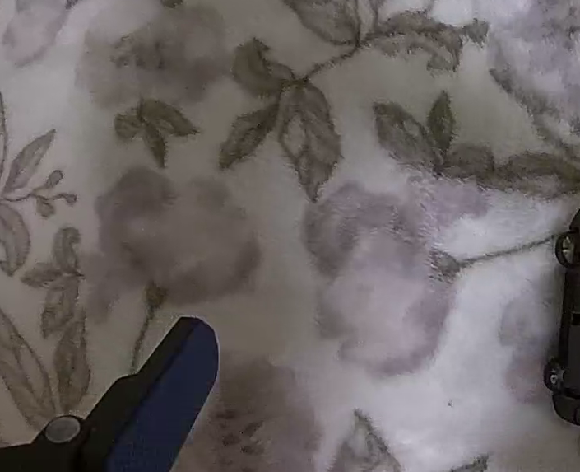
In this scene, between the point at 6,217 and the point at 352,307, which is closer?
the point at 352,307

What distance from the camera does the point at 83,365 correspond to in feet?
0.605

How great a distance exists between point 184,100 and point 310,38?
0.055 metres

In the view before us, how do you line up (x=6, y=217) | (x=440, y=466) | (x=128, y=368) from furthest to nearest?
(x=6, y=217) > (x=128, y=368) > (x=440, y=466)

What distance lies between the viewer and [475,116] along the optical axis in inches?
6.62

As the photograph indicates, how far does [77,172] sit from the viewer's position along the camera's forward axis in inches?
7.79

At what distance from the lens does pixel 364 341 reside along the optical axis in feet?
0.540

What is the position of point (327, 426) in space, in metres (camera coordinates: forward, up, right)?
(0.163, -0.064, 0.010)

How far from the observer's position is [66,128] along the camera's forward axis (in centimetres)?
20.3

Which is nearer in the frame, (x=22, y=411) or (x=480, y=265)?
(x=480, y=265)

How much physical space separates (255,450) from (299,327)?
47 millimetres

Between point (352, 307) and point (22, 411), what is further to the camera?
point (22, 411)

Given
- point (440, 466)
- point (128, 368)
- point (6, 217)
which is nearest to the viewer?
point (440, 466)

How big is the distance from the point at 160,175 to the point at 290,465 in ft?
0.375

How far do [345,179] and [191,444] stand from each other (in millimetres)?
111

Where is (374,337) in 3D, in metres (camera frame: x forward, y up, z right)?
(0.164, -0.034, 0.027)

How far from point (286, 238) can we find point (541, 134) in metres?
0.099

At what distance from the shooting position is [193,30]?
197mm

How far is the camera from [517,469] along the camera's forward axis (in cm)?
14.7

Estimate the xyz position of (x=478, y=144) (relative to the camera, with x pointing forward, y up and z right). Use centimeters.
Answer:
(16.6, 3.2, 6.6)

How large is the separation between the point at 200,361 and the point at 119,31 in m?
0.161

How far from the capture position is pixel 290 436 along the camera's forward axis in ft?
0.541

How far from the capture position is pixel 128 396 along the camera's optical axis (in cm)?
8.8
